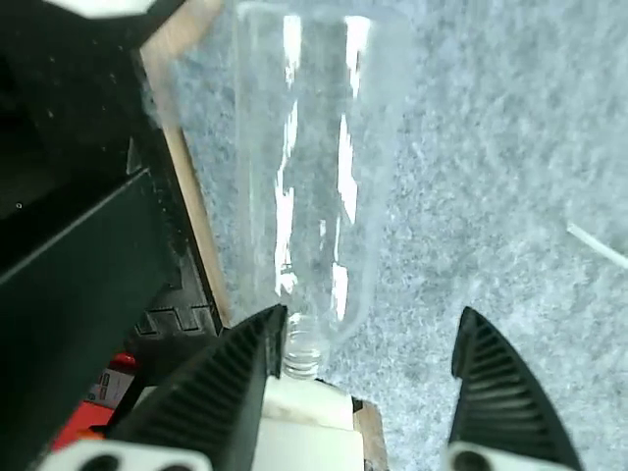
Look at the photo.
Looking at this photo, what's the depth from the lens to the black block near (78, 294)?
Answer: 10.5 centimeters.
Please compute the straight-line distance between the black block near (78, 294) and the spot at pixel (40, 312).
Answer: 1.3 centimeters.
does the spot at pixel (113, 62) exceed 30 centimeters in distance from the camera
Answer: No.
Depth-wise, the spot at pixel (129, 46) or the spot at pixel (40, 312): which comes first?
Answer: The spot at pixel (40, 312).
